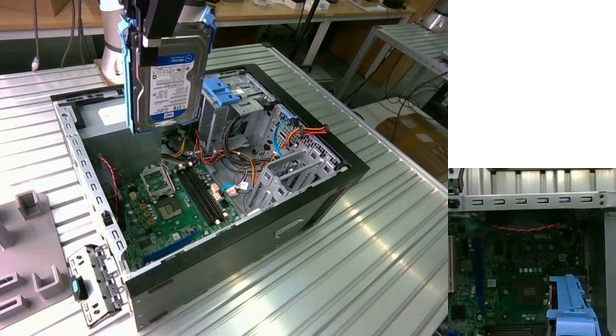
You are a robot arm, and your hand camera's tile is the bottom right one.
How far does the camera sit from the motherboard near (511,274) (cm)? Approximately 45.6 cm
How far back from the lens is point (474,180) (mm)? Approximately 471 mm
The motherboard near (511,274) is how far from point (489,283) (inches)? Approximately 1.4 in
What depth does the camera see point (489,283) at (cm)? Approximately 45.9 cm
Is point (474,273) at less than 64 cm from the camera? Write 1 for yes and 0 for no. 1
